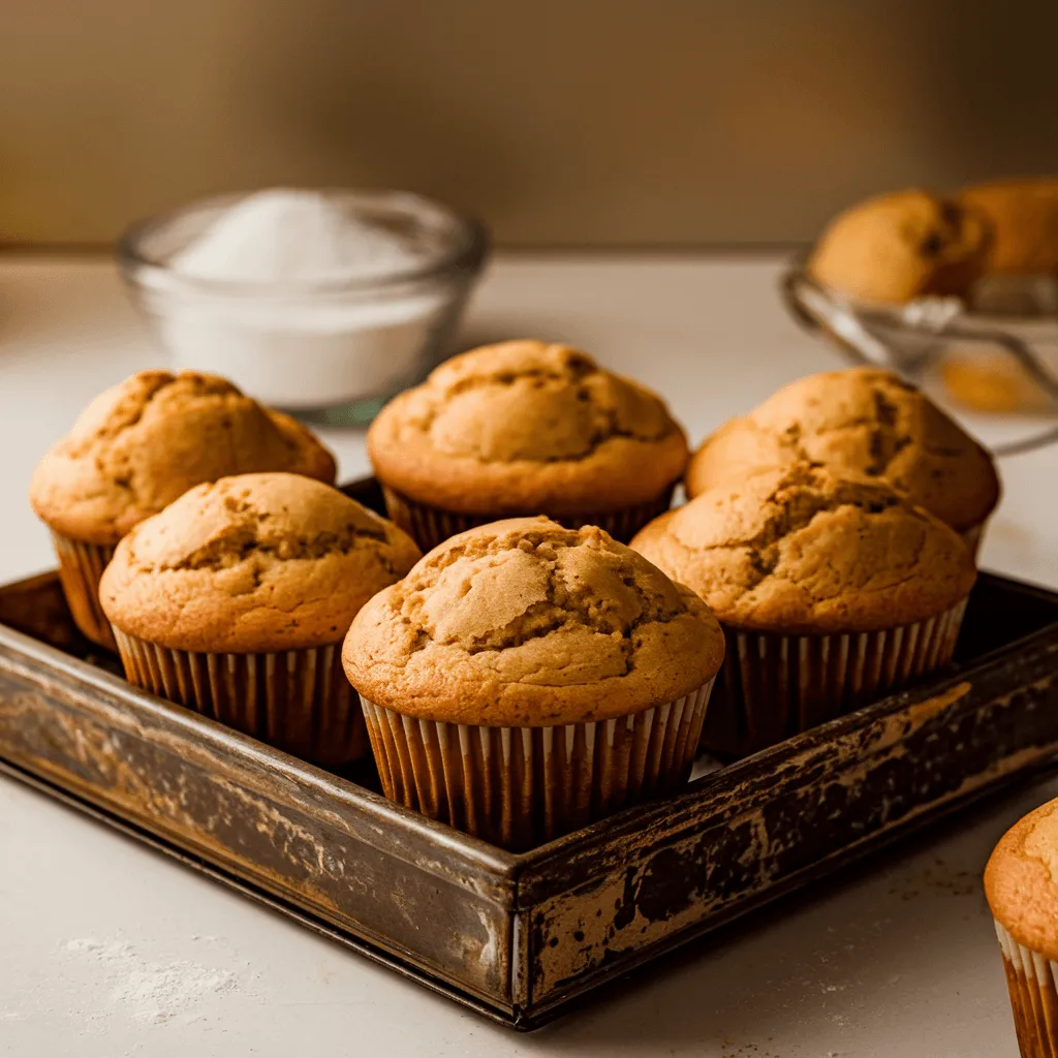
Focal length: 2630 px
The glass mixing bowl at (312,317) or the muffin at (533,680), which one's closer? Answer: The muffin
Quick one: depth of the paper muffin liner at (535,769) (metres)? Roughly is fine. Answer: 0.53m
Exceeds 0.1m in width: the muffin at (533,680)? Answer: Nope
